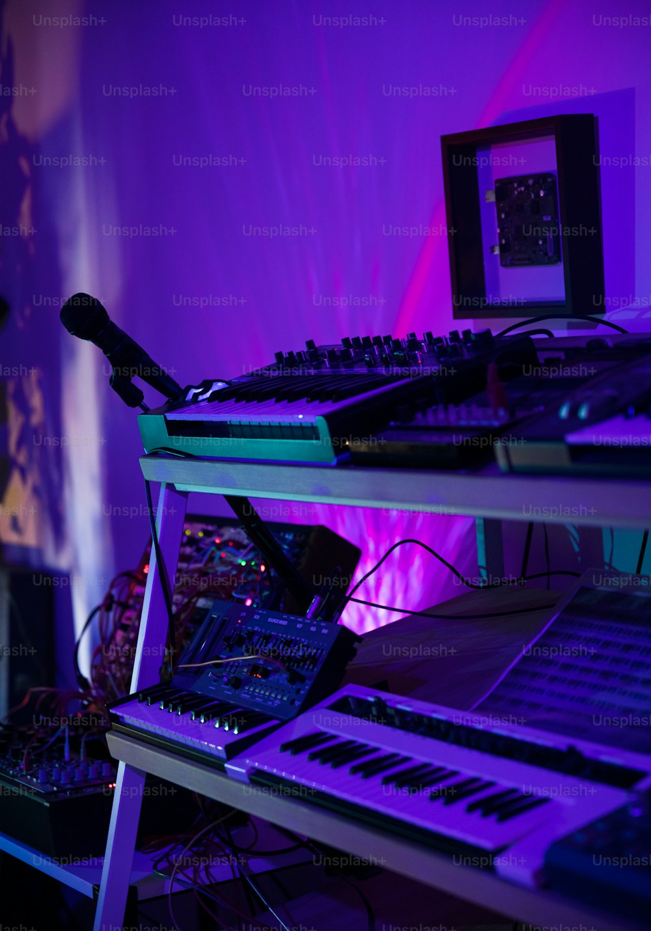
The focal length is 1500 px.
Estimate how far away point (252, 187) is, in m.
2.637
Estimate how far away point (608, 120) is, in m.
1.998
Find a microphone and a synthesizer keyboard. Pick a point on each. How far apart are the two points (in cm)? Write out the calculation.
Microphone: at (116, 350), depth ≈ 186.1 cm
Synthesizer keyboard: at (328, 395), depth ≈ 164.7 cm
Gap across the image ≈ 27.0 cm
Depth gap = 186.1 - 164.7 = 21.4 cm
Total distance = √(gap across the image² + depth gap²) = √(27.0² + 21.4²) = 34.5 cm
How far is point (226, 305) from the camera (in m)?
2.749
